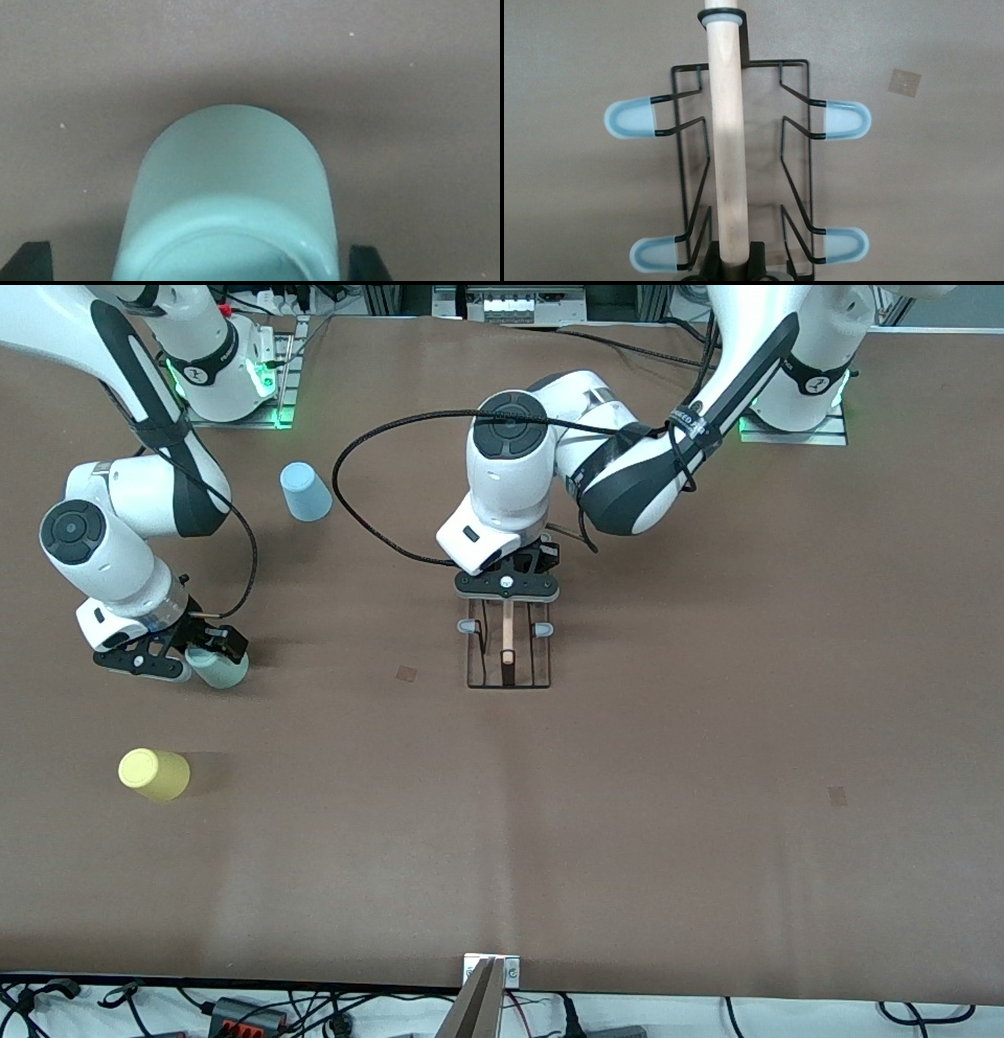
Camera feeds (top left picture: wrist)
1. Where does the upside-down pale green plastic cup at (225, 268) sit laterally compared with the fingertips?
Right 0.7 centimetres.
